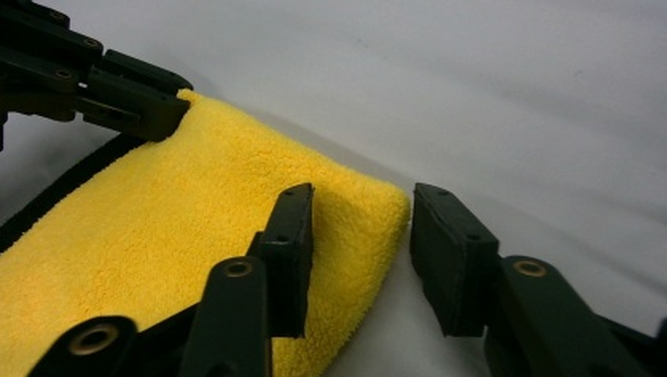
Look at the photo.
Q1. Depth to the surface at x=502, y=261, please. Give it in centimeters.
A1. 6.8 cm, roughly.

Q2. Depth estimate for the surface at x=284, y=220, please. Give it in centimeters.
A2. About 8.0 cm.

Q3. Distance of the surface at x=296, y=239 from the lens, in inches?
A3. 2.8 in.

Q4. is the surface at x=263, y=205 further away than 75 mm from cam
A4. Yep.

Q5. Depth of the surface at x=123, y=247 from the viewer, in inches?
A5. 4.9 in, roughly.

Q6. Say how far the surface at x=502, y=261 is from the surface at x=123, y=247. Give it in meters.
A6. I'd say 0.124 m.

